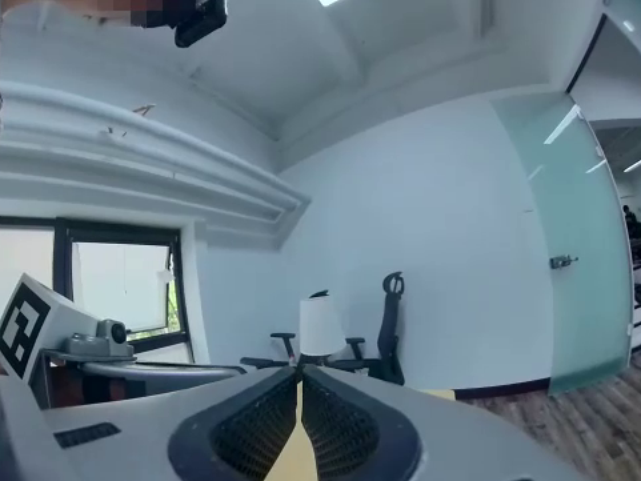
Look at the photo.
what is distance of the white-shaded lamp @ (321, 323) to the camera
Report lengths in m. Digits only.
0.61

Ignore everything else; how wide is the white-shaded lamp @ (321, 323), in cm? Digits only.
13

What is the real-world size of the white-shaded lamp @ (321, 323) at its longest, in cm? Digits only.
19

